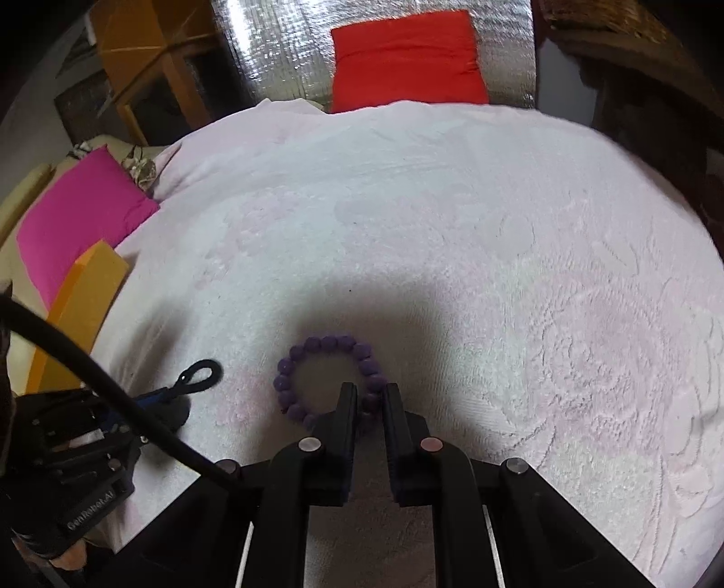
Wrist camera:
Input: What's the distance to the surface at (339,220) from the camera position? [mm] A rough figure will do.
Output: 210 mm
Input: Camera-to-surface at (235,120) range? [mm] A rough figure will do.
Output: 473 mm
Input: how far away is the surface at (340,433) from the surface at (285,389)
[mm] A rough figure will do.
Output: 62 mm
Input: What's the distance to the surface at (417,131) from the camera position? [mm] A rough figure will do.
Output: 312 mm
Input: Identify the one closer to the camera: the surface at (577,486) or the surface at (353,131).
Output: the surface at (577,486)
Input: Camera-wise, the surface at (285,389) or the surface at (340,433), which is closer?
Output: the surface at (340,433)
